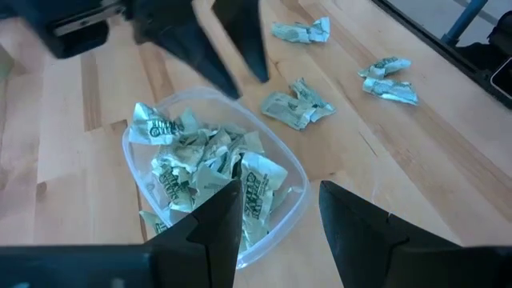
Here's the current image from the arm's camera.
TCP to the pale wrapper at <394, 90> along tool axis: 6.8 in
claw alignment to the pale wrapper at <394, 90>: 5.1 in right; 0.7 in up
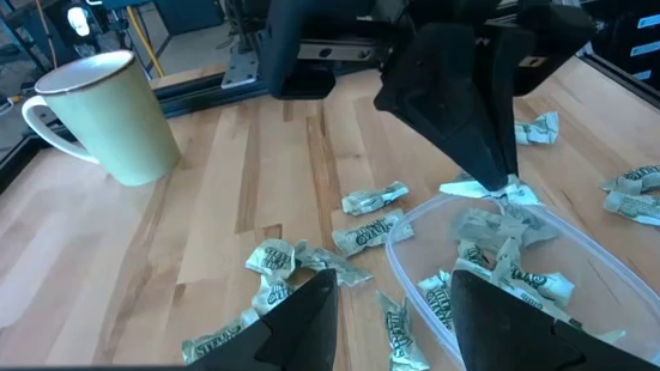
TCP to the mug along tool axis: 10.7 in
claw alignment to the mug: 10.0 in left; 1.8 in up
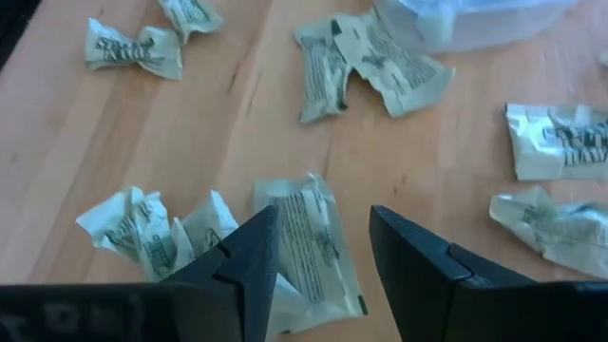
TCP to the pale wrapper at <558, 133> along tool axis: 1.0 in
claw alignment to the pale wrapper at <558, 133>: 3.6 in right; 1.0 in up
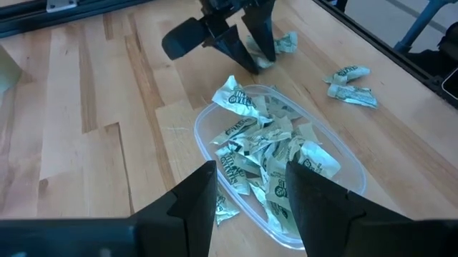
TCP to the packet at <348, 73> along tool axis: 7.8 in
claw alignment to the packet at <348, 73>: 5.4 in right; 1.0 in up
